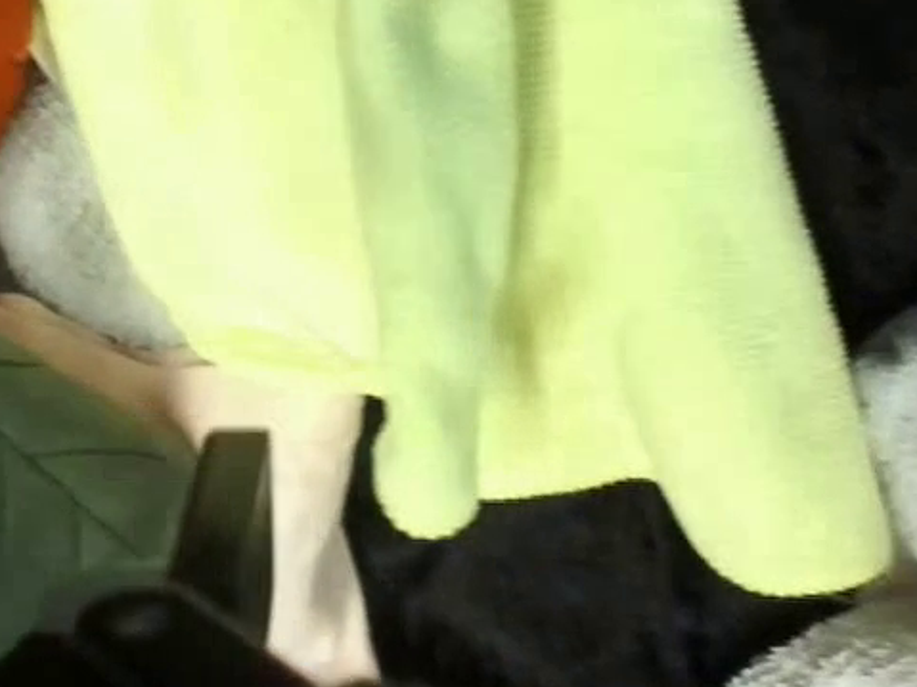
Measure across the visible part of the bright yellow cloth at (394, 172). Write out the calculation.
Actual size ≈ 12.5 cm
Edge pixels: (131, 252), (754, 64)
Size in pixels = √((754 − 131)² + (252 − 64)²) = 651 px
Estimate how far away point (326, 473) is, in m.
0.305
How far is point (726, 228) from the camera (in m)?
0.260
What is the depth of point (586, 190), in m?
0.260
